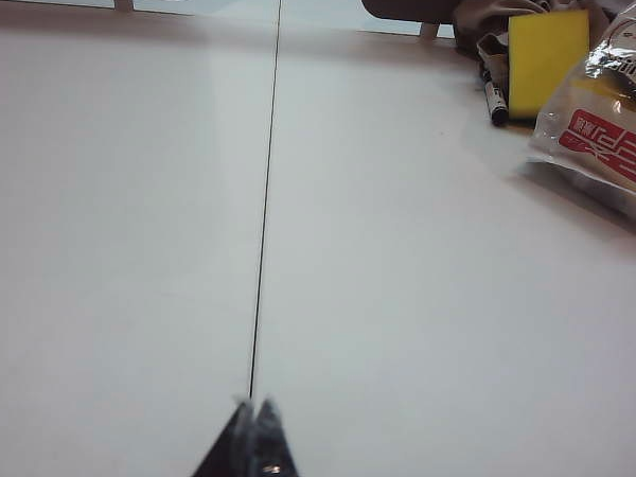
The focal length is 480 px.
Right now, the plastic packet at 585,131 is 13.7 in from the gripper tips.
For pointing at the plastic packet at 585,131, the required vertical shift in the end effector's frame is down.
